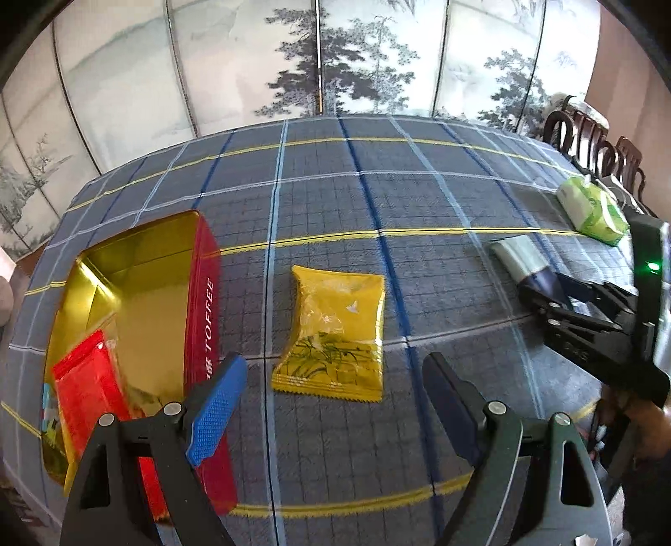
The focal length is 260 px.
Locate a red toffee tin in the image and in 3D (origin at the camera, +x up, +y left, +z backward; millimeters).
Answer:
(206, 303), at (-12, 92, -170)

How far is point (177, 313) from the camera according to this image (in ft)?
0.64

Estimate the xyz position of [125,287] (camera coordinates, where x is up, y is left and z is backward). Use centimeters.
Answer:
(-0.1, 22.3, -20.9)

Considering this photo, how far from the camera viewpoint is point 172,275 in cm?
21.6

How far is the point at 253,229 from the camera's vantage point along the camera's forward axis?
0.811 feet

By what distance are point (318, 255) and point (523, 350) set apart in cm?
19.9

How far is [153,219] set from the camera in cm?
27.0

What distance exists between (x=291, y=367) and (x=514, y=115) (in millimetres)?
1416

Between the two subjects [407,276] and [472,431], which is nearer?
[472,431]

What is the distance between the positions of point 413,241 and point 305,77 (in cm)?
81.0

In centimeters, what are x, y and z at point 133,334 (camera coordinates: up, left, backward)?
(-4.4, 18.5, -18.1)

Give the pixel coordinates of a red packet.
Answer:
(84, 391)

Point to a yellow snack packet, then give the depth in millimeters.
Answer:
(336, 332), 168 millimeters

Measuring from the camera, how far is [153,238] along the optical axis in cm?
20.2

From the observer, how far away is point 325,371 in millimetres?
163

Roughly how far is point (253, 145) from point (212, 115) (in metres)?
0.64

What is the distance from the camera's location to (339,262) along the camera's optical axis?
22.1cm

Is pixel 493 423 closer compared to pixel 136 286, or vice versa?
pixel 493 423

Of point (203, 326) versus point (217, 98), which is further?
point (217, 98)

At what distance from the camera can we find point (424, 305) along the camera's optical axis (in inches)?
7.72
